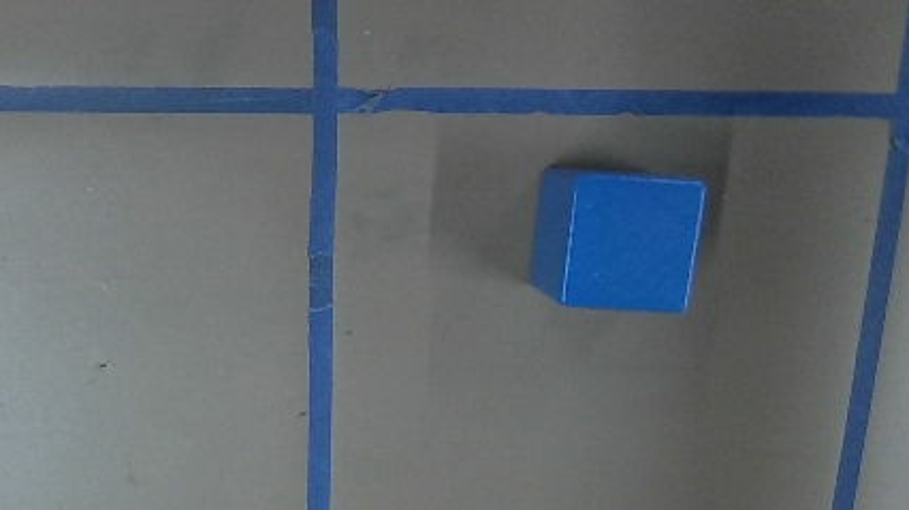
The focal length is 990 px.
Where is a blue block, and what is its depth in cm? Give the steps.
Position in the image: (615, 248)
Endpoints: (537, 233), (696, 248)
Size in pixels = √((696 - 537)² + (248 - 233)²) = 160 px
Real size ≈ 6.2 cm
Distance = focal length · real size / size in pixels = 990 · 6.2 / 160 = 38.4 cm
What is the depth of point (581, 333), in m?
0.43
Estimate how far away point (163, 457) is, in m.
0.44
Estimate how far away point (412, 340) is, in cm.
42.7
